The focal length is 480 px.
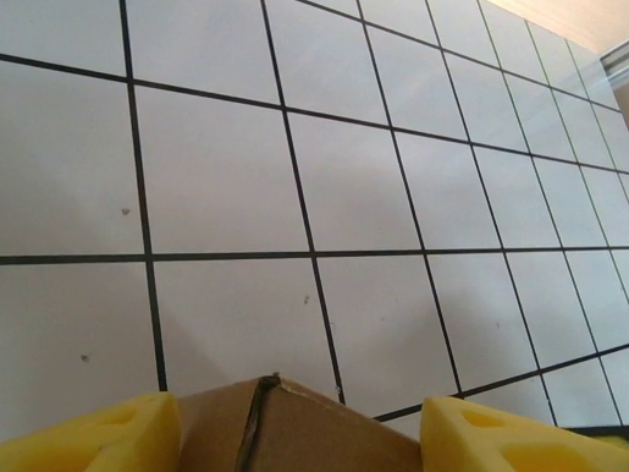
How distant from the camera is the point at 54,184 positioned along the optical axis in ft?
0.710

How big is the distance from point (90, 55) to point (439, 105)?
0.290 metres

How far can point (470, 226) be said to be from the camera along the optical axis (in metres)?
0.396

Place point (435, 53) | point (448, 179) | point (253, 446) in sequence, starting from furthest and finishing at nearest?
1. point (435, 53)
2. point (448, 179)
3. point (253, 446)

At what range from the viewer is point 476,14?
21.09 inches

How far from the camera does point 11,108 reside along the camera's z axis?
0.709ft

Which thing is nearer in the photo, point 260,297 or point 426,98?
point 260,297

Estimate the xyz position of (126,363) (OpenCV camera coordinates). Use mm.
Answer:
(-84, 57, 209)

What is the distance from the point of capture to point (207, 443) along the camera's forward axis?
84 millimetres

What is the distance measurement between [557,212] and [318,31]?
301 mm

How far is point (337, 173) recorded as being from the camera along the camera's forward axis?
0.327 m

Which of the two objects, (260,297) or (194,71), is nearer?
(260,297)

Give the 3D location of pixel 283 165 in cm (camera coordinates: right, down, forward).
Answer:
(-1.9, -4.4, 30.2)

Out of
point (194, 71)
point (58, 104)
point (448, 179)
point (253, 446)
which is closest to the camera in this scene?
point (253, 446)

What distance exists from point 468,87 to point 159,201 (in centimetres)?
34.2

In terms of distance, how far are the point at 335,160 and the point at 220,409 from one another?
25.9cm

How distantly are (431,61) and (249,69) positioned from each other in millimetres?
206

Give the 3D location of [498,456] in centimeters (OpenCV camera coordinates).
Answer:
(2.6, 3.1, 6.8)

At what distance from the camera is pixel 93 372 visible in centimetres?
20.0

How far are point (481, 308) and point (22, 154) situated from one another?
0.317 meters

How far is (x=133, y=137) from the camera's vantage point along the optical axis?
0.248m

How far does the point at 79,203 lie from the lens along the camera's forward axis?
22.0 centimetres

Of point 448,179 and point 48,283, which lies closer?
point 48,283
